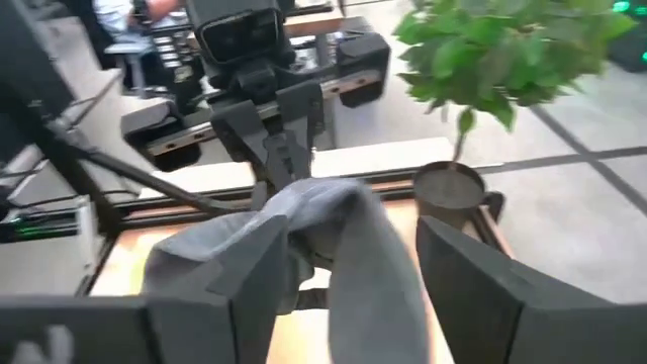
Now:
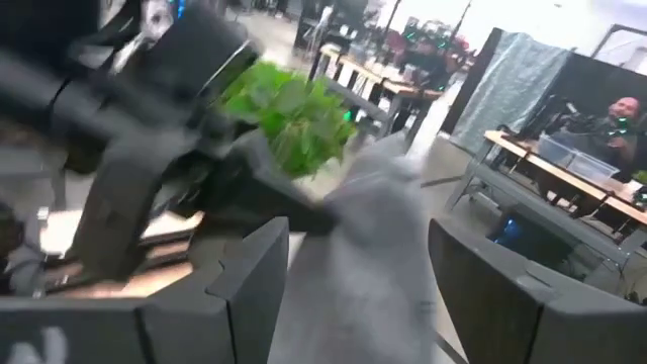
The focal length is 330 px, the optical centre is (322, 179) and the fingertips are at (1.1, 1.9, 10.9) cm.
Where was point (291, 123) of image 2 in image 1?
[518, 29]
